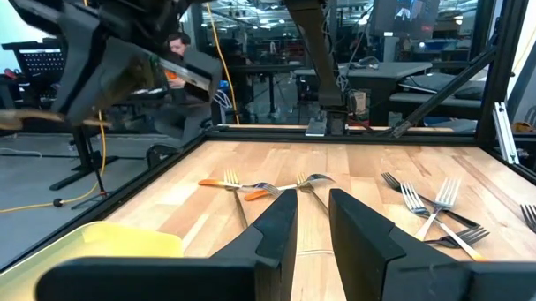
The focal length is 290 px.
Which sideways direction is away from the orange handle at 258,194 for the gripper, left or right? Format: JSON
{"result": "right"}
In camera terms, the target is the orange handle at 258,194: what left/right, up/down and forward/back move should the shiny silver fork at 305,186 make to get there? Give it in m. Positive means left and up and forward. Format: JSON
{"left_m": 0.083, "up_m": -0.011, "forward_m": -0.026}
